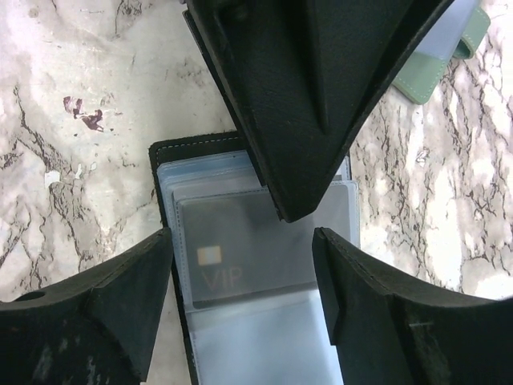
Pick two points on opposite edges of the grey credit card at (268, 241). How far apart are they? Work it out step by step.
True span ≈ 5.2 cm
Edges: (262, 191), (275, 293)
Apparent span = √((275 − 262)² + (293 − 191)²) = 103 px
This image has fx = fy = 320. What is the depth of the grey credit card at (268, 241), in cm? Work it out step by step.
Distance from the camera = focal length × true span / apparent span = 320 × 5.2 / 103 = 16.2 cm
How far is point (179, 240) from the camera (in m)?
0.150
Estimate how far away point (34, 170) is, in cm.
14.8
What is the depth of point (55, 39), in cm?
14.7
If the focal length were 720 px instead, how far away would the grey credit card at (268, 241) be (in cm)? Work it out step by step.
Distance from the camera = focal length × true span / apparent span = 720 × 5.2 / 103 = 36.3 cm
